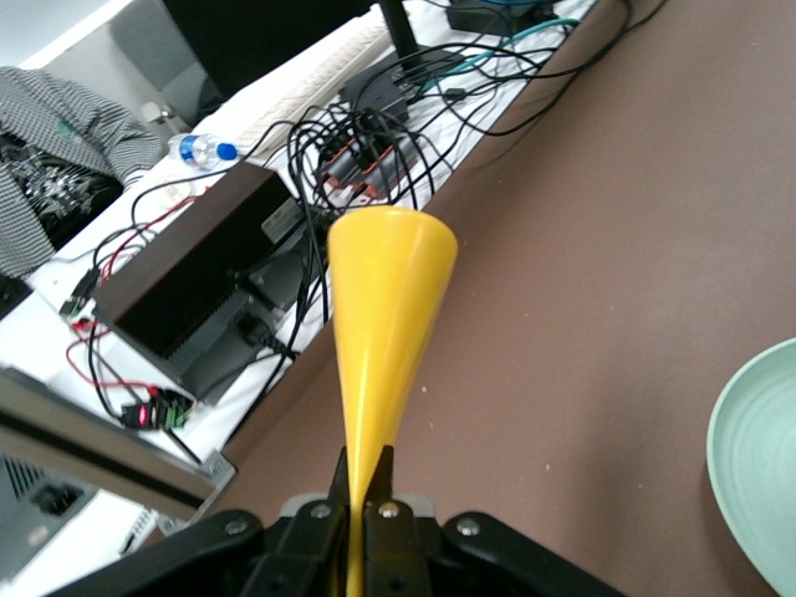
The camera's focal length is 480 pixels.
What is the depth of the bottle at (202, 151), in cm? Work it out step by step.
Actual size ≈ 6.2 cm
Edges: (202, 134), (202, 168)
Size in the image = 168 - 134 = 34 px
Distance = focal length · actual size / size in the image = 480 · 6.2 / 34 = 87.5 cm
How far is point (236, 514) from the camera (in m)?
0.114
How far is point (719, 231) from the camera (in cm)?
41.7
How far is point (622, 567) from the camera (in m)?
0.300
